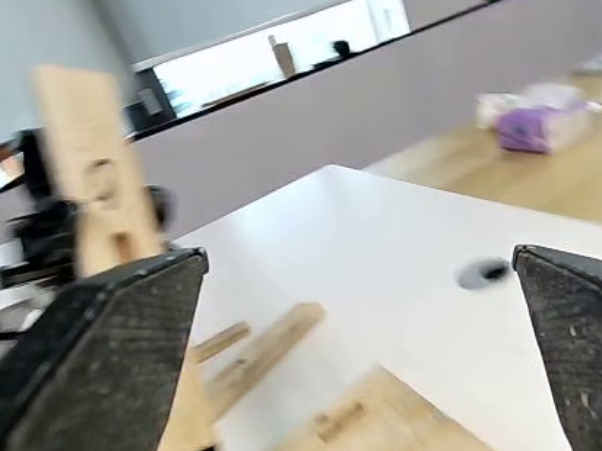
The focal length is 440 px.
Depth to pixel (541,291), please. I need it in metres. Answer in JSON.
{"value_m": 0.084}
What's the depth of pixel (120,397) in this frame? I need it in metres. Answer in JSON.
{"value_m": 0.071}
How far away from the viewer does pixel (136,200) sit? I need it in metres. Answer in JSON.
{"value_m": 0.250}
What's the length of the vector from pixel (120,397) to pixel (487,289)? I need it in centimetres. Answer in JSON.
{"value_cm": 41.9}
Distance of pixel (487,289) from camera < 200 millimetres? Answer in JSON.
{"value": false}
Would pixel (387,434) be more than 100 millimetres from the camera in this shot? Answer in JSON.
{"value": true}
